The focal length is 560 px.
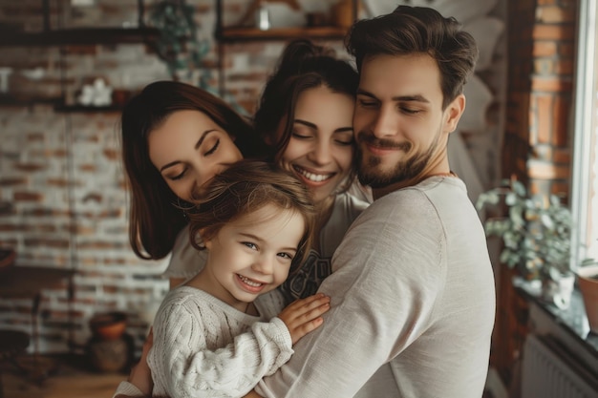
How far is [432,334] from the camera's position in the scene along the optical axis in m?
1.15

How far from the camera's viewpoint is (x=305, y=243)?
1416 millimetres

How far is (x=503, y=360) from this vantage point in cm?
331

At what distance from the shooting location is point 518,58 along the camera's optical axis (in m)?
3.34

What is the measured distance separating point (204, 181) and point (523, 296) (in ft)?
6.61

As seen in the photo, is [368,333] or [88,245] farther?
[88,245]

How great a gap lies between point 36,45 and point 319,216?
3.75m

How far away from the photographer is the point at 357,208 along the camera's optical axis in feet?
5.22

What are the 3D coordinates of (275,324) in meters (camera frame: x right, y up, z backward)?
(-0.05, -0.26, -1.16)

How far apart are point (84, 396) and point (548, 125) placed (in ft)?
11.2

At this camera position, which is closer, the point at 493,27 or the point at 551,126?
the point at 551,126

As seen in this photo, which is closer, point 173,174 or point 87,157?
point 173,174

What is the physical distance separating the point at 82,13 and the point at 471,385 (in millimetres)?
4126

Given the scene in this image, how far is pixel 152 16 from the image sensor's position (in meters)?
4.14

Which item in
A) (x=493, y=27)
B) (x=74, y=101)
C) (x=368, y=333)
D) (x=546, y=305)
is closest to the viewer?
(x=368, y=333)

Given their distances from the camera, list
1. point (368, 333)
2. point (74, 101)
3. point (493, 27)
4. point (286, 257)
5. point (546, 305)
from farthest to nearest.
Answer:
point (74, 101) > point (493, 27) > point (546, 305) > point (286, 257) > point (368, 333)

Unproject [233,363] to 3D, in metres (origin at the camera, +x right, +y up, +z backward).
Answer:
(-0.13, -0.33, -1.12)

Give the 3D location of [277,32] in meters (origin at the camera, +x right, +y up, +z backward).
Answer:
(-0.15, 1.16, -3.92)

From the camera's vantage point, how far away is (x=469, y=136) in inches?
151

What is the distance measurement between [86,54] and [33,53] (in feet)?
1.48

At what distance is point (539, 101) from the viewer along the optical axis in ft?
9.68

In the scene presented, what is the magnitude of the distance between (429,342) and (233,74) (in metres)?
3.36

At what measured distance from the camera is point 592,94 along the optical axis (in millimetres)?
2742
